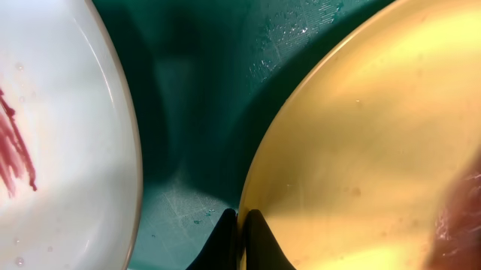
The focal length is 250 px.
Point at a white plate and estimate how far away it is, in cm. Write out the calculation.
Location: (61, 150)
Edges: (15, 134), (138, 134)
Apparent span = 138 - 15 = 123 px
Real span ≈ 4.0 cm
Distance = focal length · real span / apparent span = 250 · 4.0 / 123 = 8.1 cm
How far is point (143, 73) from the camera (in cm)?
8.5
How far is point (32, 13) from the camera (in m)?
0.074
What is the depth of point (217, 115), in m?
0.090
